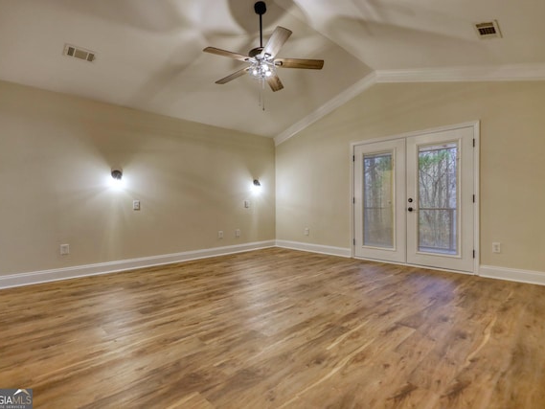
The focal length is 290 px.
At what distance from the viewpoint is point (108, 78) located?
12.8 ft

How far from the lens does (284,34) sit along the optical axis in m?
2.86

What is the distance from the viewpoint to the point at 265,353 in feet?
6.67

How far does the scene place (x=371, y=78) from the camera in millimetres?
4891

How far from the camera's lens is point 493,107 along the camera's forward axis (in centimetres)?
380

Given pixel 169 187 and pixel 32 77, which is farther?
pixel 169 187

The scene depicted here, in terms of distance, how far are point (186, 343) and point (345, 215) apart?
387 centimetres

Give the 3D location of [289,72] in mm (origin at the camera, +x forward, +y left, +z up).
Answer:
(4457, -267, 2024)

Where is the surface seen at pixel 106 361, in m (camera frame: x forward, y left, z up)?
(1.97, 1.11, -1.05)

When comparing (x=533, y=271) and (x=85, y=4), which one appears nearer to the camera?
(x=85, y=4)

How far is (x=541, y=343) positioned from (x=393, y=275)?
1.96m

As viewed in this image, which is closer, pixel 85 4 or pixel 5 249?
pixel 85 4

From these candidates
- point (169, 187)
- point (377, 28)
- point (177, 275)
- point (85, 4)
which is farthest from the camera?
point (169, 187)

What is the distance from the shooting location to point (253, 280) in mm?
3920

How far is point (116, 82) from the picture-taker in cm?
401

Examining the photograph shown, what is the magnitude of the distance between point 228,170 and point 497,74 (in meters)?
4.49

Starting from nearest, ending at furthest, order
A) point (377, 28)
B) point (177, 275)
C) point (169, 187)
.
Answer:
point (377, 28) < point (177, 275) < point (169, 187)

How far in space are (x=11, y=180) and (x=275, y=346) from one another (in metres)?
3.84

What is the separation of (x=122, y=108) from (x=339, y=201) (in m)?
3.99

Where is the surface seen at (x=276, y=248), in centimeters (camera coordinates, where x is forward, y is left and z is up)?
(642, -9, -97)

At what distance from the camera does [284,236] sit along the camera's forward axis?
6.53 m

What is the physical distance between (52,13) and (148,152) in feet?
7.21

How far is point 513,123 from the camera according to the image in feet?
12.0
